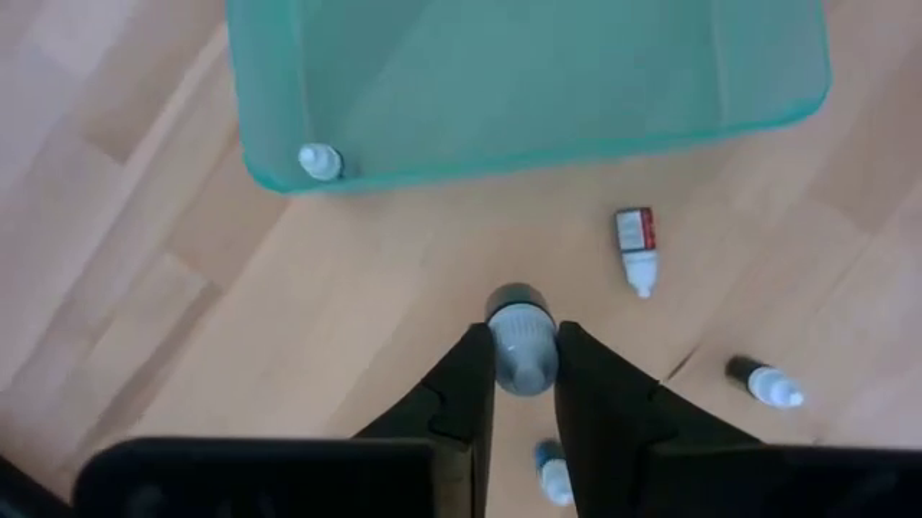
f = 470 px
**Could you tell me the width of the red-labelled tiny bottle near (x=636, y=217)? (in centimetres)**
My estimate is 1.9 centimetres.

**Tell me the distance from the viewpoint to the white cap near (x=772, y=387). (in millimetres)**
I'd say 230 millimetres.

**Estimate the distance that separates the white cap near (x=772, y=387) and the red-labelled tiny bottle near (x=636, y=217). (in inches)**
4.2 inches or so.

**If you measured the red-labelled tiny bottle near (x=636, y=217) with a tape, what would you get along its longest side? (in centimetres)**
close to 4.9 centimetres

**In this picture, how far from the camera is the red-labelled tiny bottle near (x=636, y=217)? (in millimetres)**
It's about 248 millimetres away.

